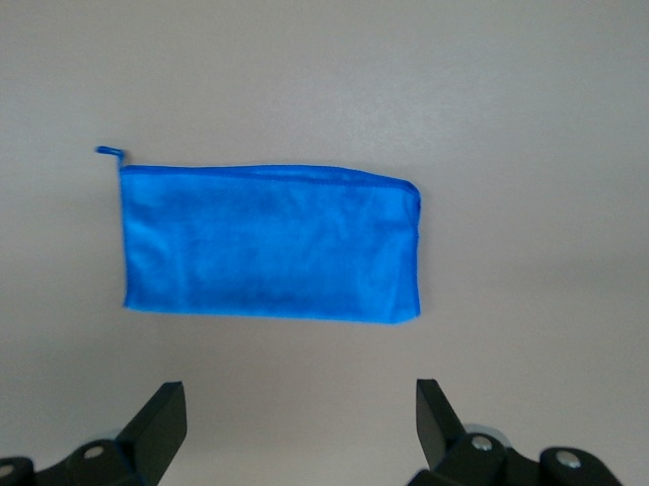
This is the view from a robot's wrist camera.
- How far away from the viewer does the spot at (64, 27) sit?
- approx. 35 centimetres
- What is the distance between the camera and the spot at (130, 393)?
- approx. 42 centimetres
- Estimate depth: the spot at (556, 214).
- approx. 38 centimetres
